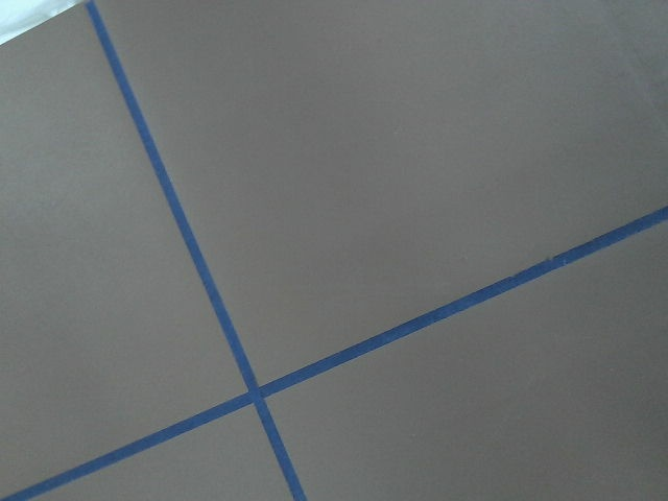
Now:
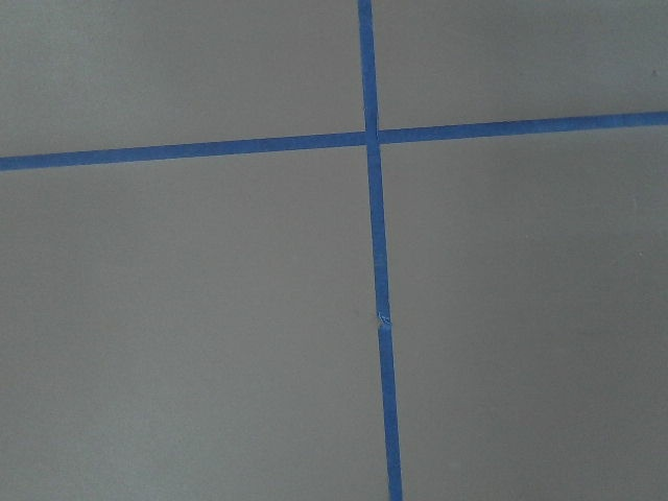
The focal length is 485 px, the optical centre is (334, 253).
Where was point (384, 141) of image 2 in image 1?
[267, 394]
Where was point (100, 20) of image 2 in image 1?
[19, 375]
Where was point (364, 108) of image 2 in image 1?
[242, 372]
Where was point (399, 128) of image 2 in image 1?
[275, 379]
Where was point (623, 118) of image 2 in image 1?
[454, 305]
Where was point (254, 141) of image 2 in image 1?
[163, 431]
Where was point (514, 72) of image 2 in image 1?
[350, 300]
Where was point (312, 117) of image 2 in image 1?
[203, 395]
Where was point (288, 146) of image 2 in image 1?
[192, 426]
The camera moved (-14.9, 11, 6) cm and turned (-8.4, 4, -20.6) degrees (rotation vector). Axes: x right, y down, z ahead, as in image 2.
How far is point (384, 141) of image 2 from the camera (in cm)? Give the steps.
Match in image 1: (267, 394)
Lens distortion: small
Corrected for the turn = (267, 394) rotated by (8.4, -4, 20.6) degrees = (203, 285)
Shift in x = 203 − 384 = -181 px
Pixels from centre = 203 − 334 = -131 px
Depth = (focal length × move right − pixels from centre × move ahead) / shift = (485 × (-14.9) − (-131) × 6) / (-181) = (-7226.5 − (-786)) / (-181) = -6440.5 / (-181) = 35.6 cm
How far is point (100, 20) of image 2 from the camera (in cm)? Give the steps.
Match in image 1: (19, 375)
Lens distortion: small
Corrected for the turn = (19, 375) rotated by (8.4, -4, 20.6) degrees = (-39, 179)
Shift in y = 179 − 20 = 159 px
Pixels from centre = 179 − 253 = -74 px
Depth = (focal length × move down − pixels from centre × move ahead) / shift = (485 × 11 − (-74) × 6) / 159 = (5335 − (-444)) / 159 = 5779 / 159 = 36.3 cm
